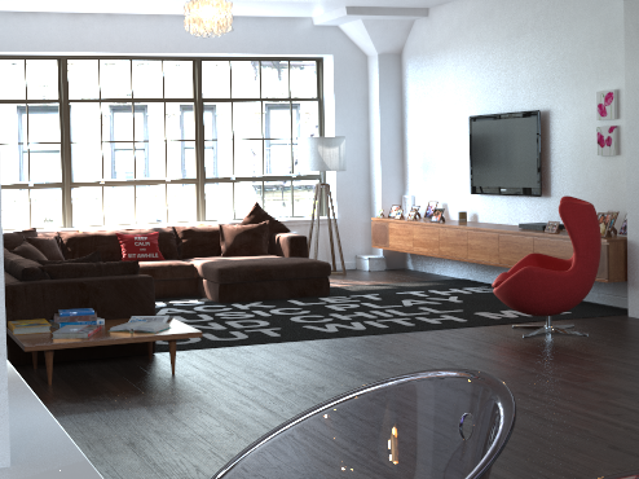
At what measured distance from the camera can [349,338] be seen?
8.54 metres

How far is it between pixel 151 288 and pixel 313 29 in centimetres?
624

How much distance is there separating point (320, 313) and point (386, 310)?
595 mm

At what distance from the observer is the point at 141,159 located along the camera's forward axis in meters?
13.1

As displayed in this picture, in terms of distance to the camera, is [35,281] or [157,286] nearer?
[35,281]

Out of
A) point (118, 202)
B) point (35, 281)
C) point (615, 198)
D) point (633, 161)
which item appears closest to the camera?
point (35, 281)

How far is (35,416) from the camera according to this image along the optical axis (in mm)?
2213

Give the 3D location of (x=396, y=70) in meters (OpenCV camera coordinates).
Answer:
(0.91, -2.00, 13.55)

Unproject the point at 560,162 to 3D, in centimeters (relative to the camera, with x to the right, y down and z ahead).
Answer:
(223, -71, 1065)

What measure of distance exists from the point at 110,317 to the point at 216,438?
250 centimetres

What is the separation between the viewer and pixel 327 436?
6.14ft

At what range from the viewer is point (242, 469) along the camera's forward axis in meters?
1.83

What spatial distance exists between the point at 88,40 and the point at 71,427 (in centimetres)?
741

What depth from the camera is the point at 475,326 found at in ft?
29.5

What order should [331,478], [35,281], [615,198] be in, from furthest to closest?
1. [615,198]
2. [35,281]
3. [331,478]

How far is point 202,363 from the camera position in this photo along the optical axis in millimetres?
7644

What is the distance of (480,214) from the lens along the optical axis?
12.1m

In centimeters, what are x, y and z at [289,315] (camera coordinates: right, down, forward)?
(-26, 64, 983)

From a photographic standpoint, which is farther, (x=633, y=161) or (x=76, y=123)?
(x=76, y=123)

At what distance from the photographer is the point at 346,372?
7.22 metres

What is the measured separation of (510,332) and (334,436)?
22.9 feet

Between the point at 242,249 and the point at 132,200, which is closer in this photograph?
the point at 242,249

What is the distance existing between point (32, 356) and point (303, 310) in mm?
3138
